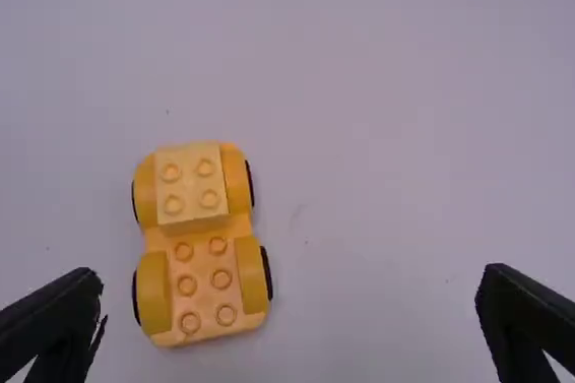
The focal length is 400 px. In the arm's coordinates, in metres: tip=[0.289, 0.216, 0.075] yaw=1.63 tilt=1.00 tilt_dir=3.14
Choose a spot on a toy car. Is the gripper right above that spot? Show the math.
Toy car: pixel (202, 278)
Where the gripper would land: (270, 338)
Gap right in the image ~ -0.033 m
Gap up in the image ~ 0.023 m
Image right, in the arm's axes = (cos(yaw), sin(yaw)) = (cos(1.63), sin(1.63)) = (-0.059, 0.998)
Image up, in the arm's axes = (-sin(yaw), cos(yaw)) = (-0.998, -0.059)
Move = gap right * image right + gap up * image up = -0.033 * (-0.059, 0.998) + 0.023 * (-0.998, -0.059) = (-0.021, -0.034) m
New position = tip + move = (0.289, 0.216) + (-0.021, -0.034) = (0.268, 0.182) m
Distance to move = sqrt((-0.021)**2 + (-0.034)**2) = 0.040 m
Lined up (within 0.02 m)? 0.040 >= 0.02, so no
